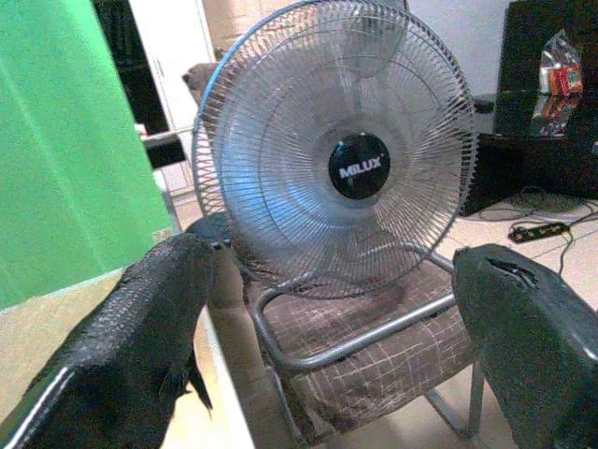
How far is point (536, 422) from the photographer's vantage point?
0.069 meters

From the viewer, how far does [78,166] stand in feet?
1.185

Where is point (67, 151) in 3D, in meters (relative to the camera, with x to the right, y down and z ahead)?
(-0.218, -0.068, 0.352)

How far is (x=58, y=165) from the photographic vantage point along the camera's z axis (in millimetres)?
354

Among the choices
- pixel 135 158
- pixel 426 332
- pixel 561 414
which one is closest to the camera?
pixel 561 414

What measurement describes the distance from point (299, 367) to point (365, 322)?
0.143m

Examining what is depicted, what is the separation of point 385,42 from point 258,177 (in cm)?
24.1

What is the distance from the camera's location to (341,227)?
54.3 centimetres

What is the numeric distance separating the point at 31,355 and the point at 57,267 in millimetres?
101

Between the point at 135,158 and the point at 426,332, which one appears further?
the point at 426,332

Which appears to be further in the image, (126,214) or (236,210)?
(236,210)

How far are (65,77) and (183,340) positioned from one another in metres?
0.342

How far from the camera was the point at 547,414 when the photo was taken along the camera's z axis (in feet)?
0.215

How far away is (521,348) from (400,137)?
0.481 metres

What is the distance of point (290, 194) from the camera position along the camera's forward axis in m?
0.508

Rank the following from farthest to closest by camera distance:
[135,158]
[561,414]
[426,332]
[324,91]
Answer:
[426,332] → [324,91] → [135,158] → [561,414]

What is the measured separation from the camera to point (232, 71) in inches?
18.81

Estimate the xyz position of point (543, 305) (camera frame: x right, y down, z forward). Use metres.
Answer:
(0.042, 0.014, 0.067)

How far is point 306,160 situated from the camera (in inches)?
19.52

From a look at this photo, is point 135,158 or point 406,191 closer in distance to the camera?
point 135,158

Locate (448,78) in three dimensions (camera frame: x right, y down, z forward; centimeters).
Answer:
(20.8, -20.7, 53.8)

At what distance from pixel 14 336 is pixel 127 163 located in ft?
0.611

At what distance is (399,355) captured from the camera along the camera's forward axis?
1.984 ft
